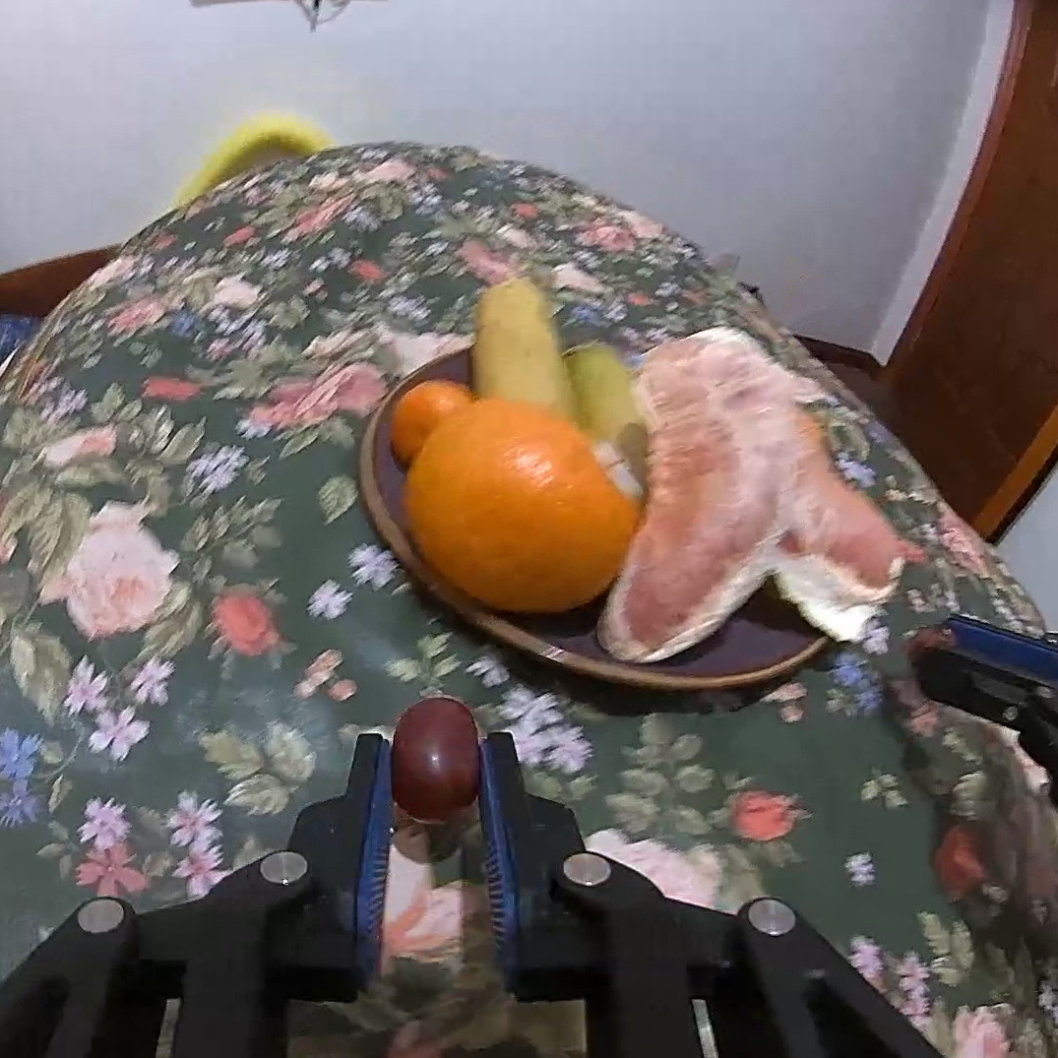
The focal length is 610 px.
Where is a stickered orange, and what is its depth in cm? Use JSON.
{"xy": [517, 514], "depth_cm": 14.4}
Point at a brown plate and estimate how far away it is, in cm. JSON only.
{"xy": [763, 643], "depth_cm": 17.1}
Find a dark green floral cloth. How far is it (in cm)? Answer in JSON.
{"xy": [80, 638], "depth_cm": 14.9}
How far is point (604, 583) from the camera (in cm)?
15.9
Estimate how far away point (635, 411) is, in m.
0.21
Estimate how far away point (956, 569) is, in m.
0.26
